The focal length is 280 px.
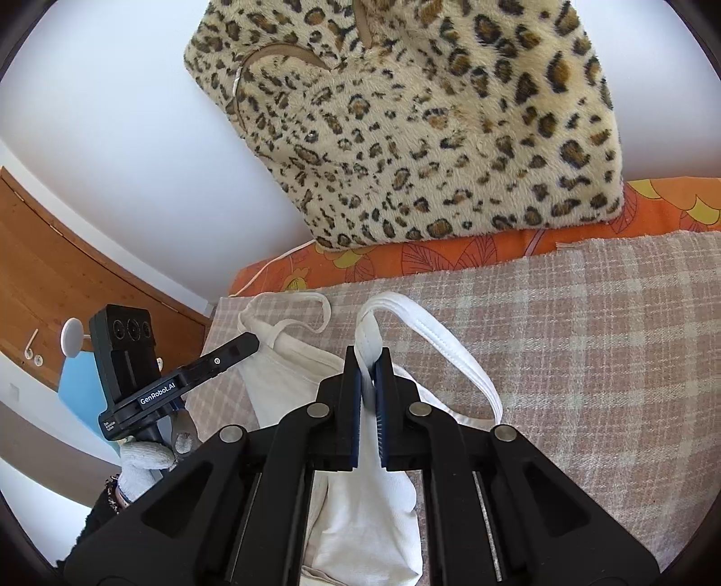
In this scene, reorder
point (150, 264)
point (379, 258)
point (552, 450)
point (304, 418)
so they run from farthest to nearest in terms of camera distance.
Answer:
point (150, 264) > point (379, 258) > point (552, 450) > point (304, 418)

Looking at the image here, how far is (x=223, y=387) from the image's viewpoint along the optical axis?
0.399m

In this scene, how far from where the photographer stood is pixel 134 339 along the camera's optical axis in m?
0.195

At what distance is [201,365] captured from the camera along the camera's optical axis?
185 mm

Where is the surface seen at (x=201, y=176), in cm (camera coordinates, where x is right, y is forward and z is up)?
(-32.5, 46.4, 21.7)

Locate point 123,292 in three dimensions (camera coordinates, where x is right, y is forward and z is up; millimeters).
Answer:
(-1382, 1171, -48)

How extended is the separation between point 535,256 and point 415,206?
0.386 ft

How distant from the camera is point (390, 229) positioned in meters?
0.280

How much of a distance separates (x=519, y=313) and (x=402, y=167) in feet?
0.517

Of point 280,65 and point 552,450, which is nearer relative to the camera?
point 552,450

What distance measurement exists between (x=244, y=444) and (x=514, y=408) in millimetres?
161

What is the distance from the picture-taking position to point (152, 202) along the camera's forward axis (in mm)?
622

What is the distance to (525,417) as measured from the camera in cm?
14.1

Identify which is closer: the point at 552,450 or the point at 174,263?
the point at 552,450

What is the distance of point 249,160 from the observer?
0.391m

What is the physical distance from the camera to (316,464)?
0.068m

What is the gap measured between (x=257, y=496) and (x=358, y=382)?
0.182ft
